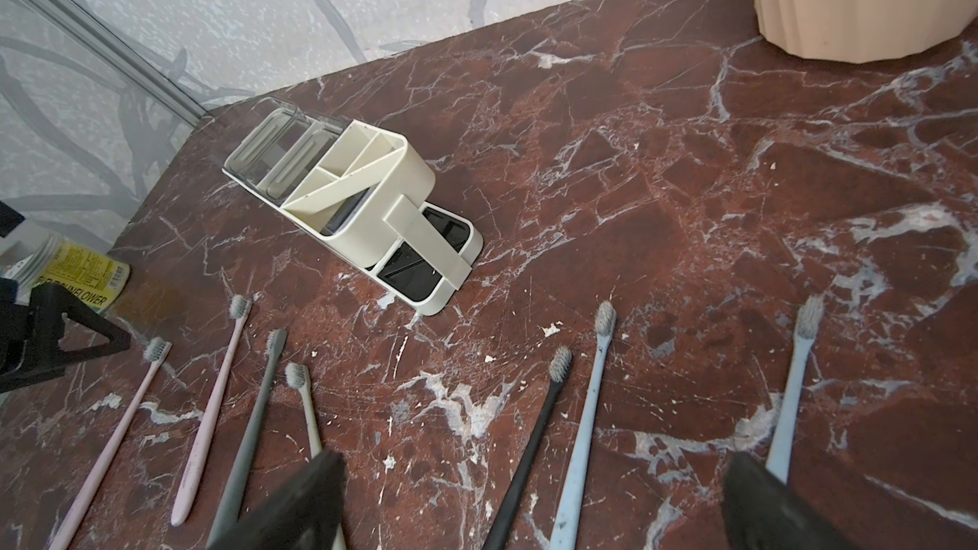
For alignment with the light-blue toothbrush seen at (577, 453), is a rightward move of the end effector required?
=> Yes
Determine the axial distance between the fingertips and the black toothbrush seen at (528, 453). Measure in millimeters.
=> 97 mm
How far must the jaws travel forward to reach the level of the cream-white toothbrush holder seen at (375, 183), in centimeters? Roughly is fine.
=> 18 cm
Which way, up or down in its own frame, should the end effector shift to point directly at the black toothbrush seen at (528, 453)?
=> Down
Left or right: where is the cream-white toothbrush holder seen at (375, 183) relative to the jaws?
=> Left
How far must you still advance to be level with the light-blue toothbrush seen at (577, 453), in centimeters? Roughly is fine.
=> 9 cm
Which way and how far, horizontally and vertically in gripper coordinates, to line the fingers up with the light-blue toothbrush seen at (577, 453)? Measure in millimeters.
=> Right by 27 mm, then down by 114 mm
